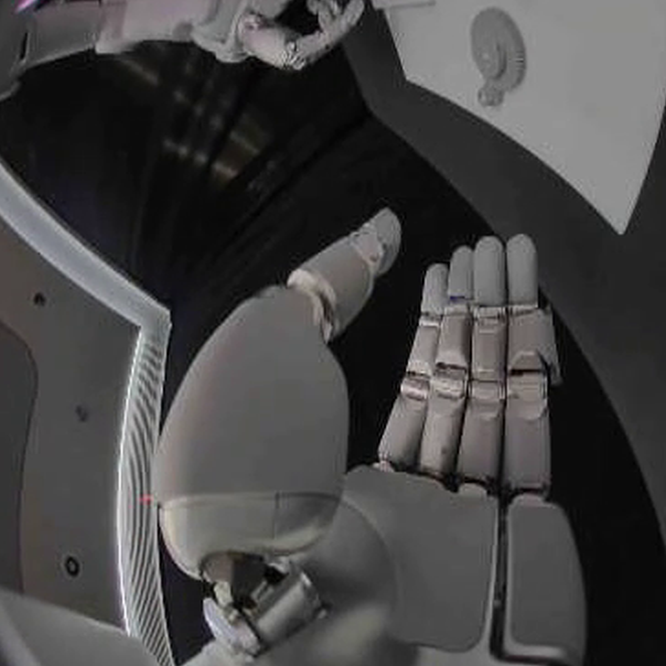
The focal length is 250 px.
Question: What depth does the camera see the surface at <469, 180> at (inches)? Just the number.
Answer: 13.6

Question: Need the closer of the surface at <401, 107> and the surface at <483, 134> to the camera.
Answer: surface at <483, 134>

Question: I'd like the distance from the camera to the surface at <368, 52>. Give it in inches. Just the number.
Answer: 16.8

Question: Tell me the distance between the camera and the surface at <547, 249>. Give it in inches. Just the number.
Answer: 8.8

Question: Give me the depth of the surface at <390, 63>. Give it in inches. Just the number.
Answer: 14.4

